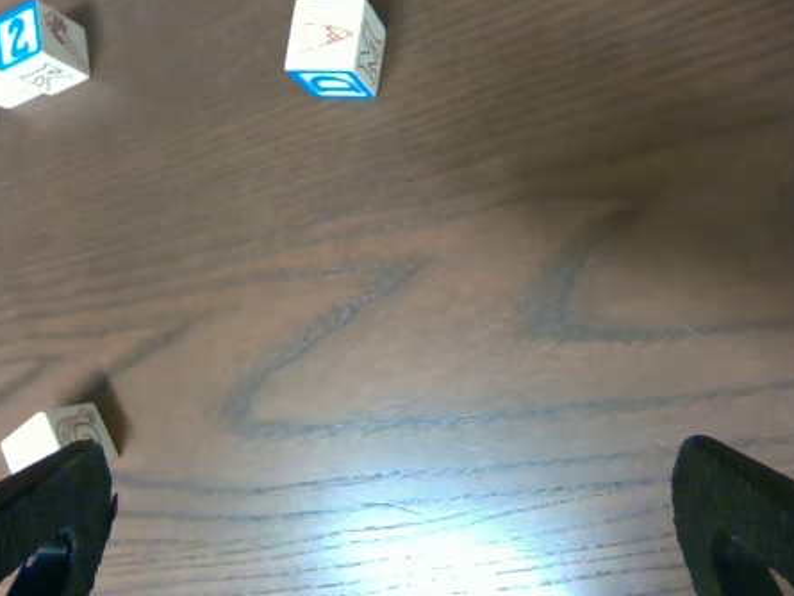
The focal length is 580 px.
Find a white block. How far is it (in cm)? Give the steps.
Position in the image: (336, 50)
Edges: (288, 44), (383, 49)
Span in the image = √((383 − 288)² + (49 − 44)²) = 95 px
Real span ≈ 3.9 cm
Depth = focal length × real span / span in the image = 580 × 3.9 / 95 = 23.8 cm
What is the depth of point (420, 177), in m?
0.237
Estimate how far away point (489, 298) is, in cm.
22.4
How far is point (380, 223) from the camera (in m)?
0.241
